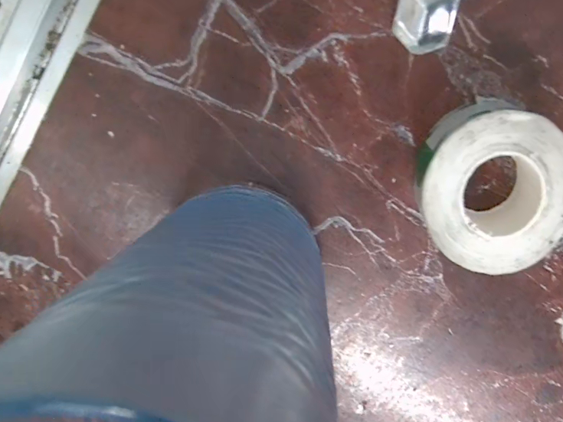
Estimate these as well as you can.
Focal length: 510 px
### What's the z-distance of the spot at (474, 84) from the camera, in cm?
I'd say 18 centimetres.

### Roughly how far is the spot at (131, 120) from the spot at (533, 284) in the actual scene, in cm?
They're about 17 centimetres apart.

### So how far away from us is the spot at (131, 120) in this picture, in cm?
20 centimetres from the camera.

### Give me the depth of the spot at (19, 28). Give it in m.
I'd say 0.22 metres.

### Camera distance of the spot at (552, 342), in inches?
Around 8 inches.

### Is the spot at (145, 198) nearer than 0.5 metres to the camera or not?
Yes.

